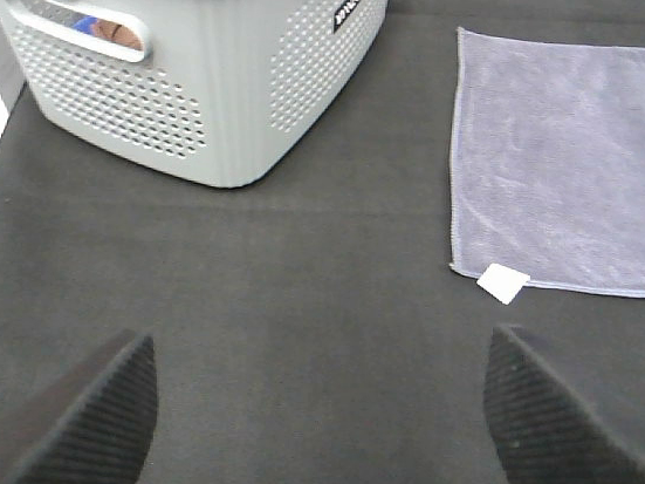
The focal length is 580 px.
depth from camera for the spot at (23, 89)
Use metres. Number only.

0.555

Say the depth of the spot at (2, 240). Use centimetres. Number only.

44.2

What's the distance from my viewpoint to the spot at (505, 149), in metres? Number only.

0.535

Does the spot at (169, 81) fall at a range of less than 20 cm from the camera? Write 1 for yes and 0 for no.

0

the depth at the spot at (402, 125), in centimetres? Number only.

55.0

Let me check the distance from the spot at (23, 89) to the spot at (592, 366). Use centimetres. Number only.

54.8

